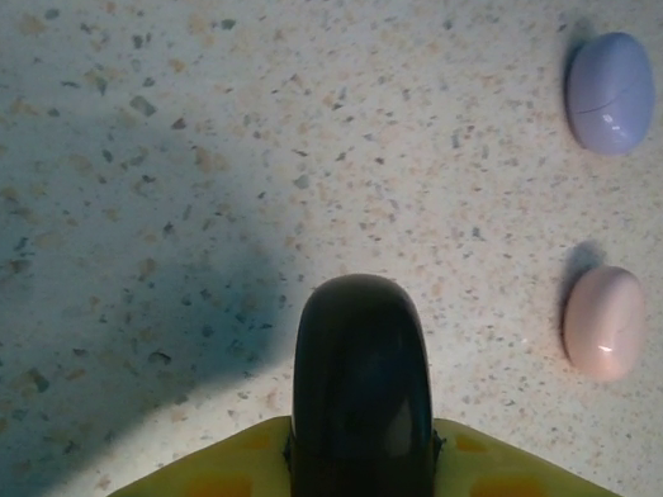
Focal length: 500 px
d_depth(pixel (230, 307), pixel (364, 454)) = 4.9 cm.
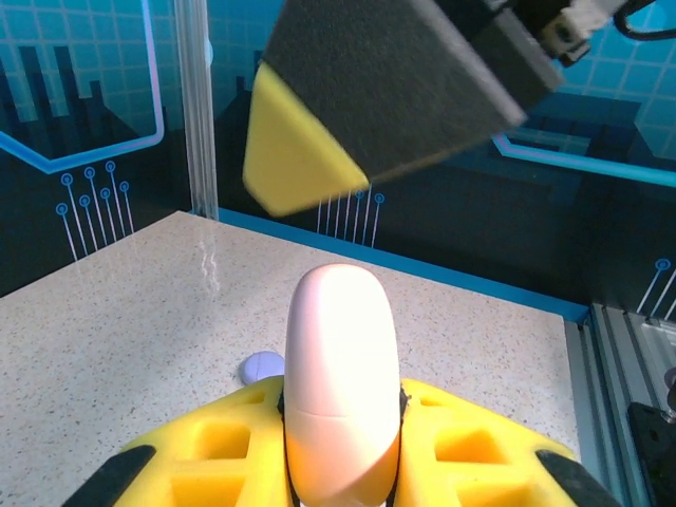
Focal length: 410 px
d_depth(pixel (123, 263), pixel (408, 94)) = 54.7 cm.
